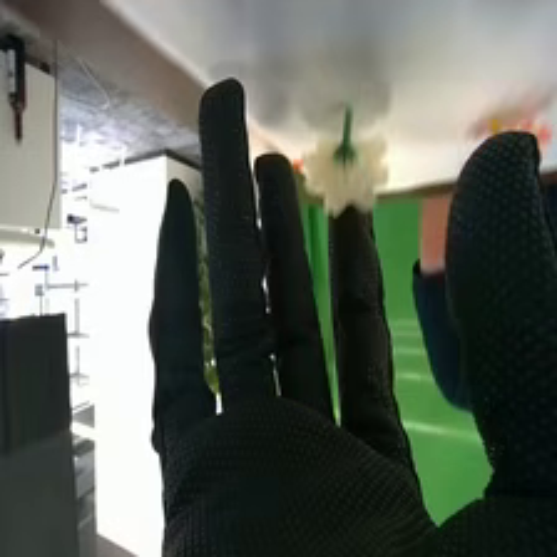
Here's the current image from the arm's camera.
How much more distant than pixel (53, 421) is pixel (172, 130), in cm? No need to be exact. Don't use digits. one hundred seventy centimetres
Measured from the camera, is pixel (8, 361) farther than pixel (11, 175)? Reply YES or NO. NO
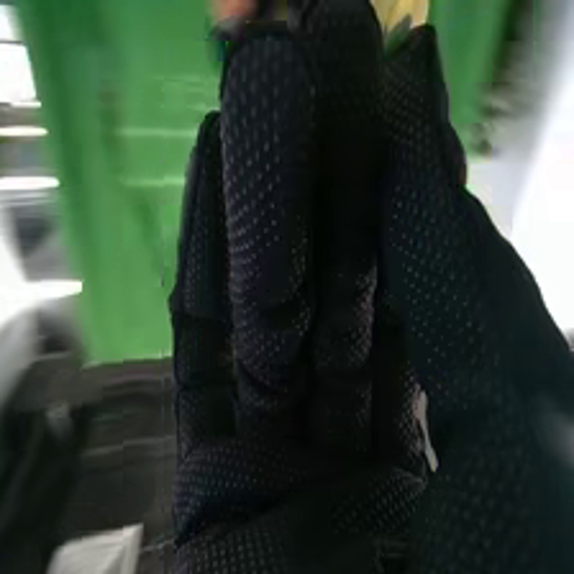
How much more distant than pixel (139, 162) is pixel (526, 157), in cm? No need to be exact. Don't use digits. one hundred one centimetres
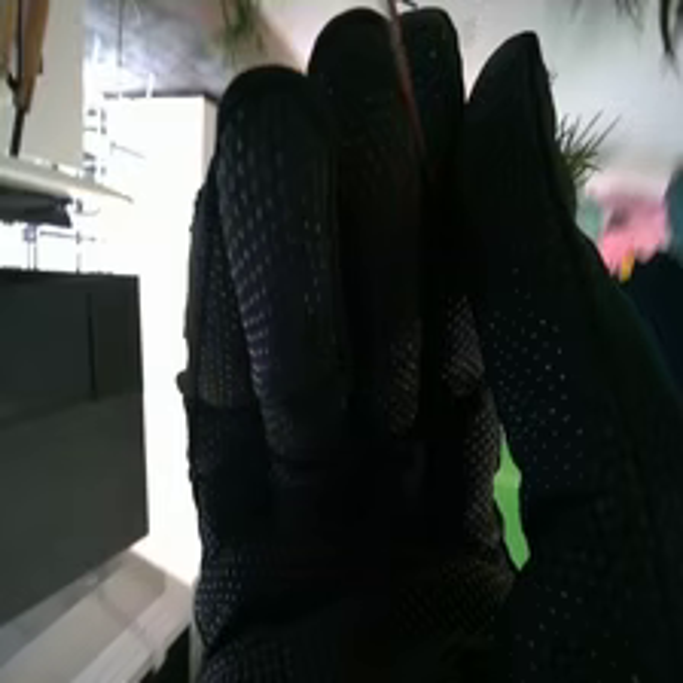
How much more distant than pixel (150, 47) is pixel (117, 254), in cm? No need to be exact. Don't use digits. eighty-eight centimetres
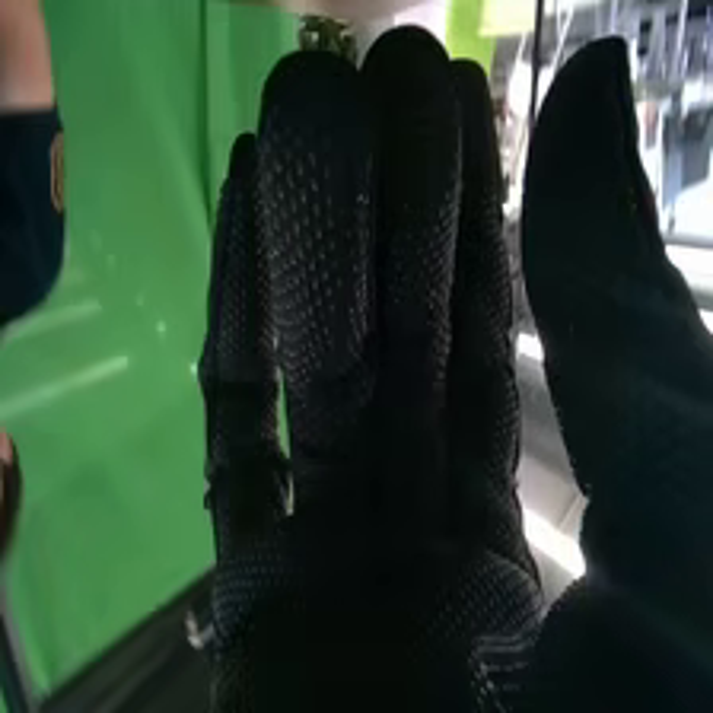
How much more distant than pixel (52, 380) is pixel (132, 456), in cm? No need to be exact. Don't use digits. nineteen centimetres
